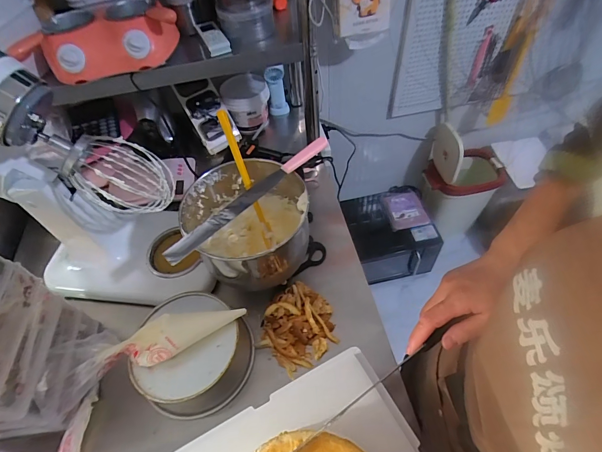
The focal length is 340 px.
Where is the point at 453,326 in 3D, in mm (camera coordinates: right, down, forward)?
(169, 112, 377)

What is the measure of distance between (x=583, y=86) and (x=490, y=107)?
0.413 metres

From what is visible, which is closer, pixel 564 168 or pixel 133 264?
pixel 564 168

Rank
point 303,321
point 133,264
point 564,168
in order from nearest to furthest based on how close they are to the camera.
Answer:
point 564,168 < point 303,321 < point 133,264

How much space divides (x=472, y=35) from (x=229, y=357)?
1.124 metres

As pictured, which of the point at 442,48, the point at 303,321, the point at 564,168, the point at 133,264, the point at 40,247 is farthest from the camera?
the point at 442,48

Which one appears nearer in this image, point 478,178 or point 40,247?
point 40,247

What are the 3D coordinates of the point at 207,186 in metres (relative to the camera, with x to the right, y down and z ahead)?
(-0.179, -0.076, 0.656)

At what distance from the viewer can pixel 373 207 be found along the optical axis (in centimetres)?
142.9

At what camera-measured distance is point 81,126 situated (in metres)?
0.843

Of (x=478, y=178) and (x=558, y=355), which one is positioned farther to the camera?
(x=478, y=178)

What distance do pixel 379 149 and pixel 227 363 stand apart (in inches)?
40.09

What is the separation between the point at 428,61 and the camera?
3.492ft

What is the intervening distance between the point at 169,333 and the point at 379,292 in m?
1.025

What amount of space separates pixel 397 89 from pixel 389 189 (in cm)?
46.7

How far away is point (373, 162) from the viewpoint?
54.84 inches

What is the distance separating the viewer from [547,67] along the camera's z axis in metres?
1.184

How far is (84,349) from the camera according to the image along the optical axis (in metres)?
0.547

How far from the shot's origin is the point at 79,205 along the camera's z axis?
63.0cm

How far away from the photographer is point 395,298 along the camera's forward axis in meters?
1.416

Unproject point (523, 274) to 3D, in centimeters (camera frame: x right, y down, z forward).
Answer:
(19.7, 4.3, 30.2)

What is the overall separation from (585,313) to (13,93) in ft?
2.185

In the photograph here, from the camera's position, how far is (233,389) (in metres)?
0.598
